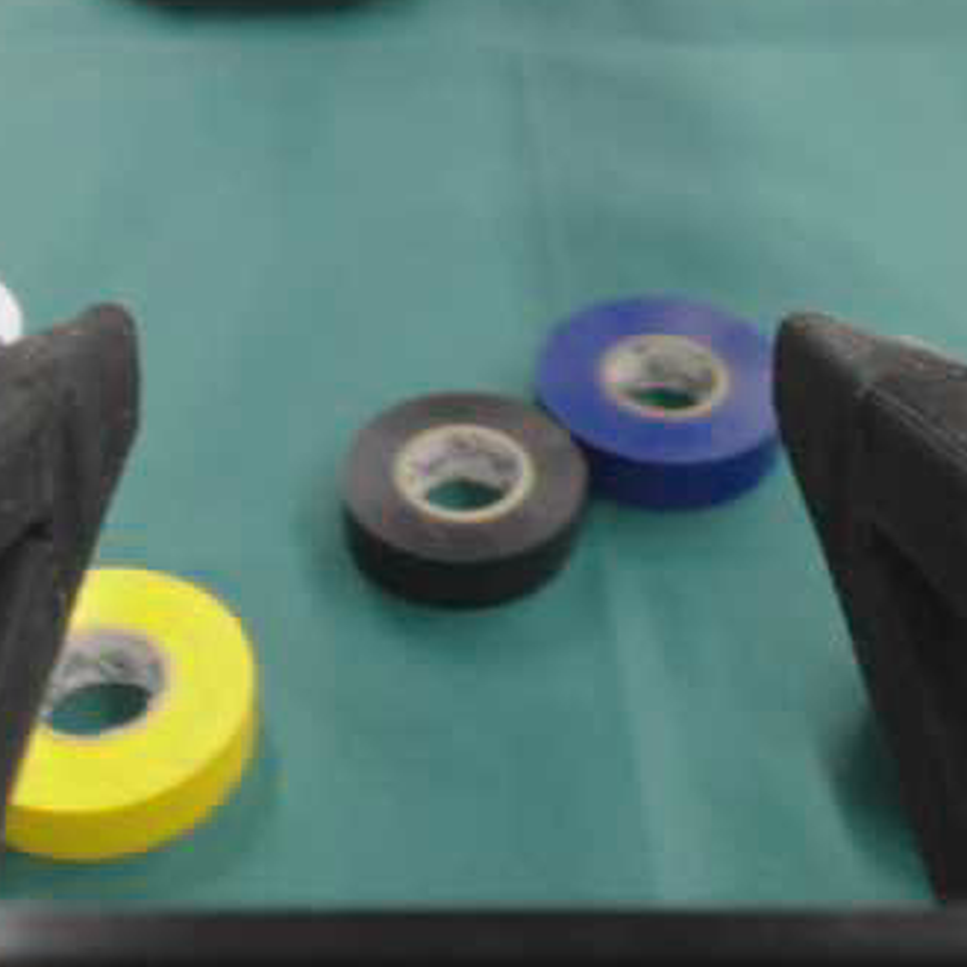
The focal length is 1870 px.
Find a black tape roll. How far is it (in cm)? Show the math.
Location: (465, 486)
Edges: (345, 501), (583, 501)
Size in the image = 583 - 345 = 238 px
Actual size ≈ 6.4 cm
Depth = focal length · actual size / size in the image = 1870 · 6.4 / 238 = 50.3 cm
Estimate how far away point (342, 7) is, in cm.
74.5
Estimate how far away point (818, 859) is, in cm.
43.7
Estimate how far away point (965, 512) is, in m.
0.121
